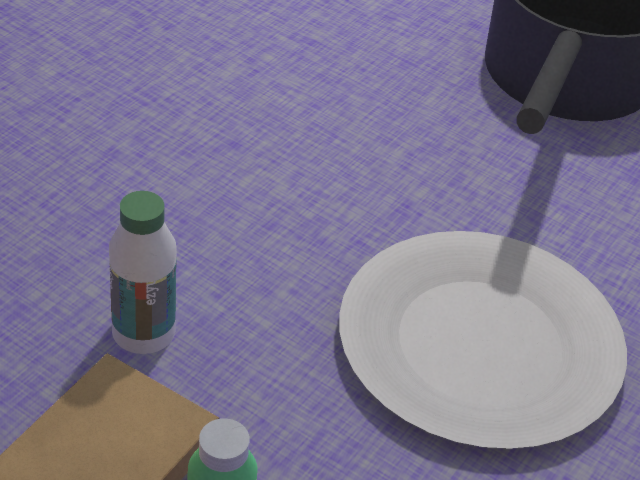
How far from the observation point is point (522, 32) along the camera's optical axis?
1.168 meters

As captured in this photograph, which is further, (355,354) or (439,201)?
(439,201)

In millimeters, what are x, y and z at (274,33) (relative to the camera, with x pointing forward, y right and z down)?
(1258, -44, -197)

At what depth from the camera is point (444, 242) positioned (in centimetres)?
105.0

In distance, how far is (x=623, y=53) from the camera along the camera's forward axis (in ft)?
3.767

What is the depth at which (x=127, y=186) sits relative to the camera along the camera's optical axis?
108.6 centimetres

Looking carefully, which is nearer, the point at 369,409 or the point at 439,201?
the point at 369,409

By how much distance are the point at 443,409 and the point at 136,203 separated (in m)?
0.259

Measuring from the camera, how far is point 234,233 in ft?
3.466

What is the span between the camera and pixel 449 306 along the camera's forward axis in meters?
1.013

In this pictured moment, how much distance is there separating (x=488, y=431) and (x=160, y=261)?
0.841 feet

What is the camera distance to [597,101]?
1185mm

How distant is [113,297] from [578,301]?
357 millimetres

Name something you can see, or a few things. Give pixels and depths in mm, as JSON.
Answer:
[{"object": "bottle", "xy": [142, 275], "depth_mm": 901}]

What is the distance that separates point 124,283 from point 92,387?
74mm

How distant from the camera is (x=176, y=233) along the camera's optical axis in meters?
1.051

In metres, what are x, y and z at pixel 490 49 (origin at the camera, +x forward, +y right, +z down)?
(1.231, 0.160, -0.178)

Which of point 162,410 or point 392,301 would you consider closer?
point 162,410
